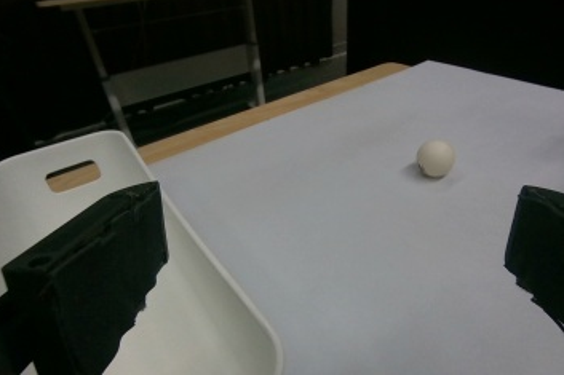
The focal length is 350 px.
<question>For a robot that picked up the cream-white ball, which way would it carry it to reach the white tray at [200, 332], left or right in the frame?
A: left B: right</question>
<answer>A</answer>
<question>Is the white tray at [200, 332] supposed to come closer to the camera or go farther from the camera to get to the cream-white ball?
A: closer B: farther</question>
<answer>B</answer>
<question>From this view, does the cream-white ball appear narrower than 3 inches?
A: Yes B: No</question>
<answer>A</answer>
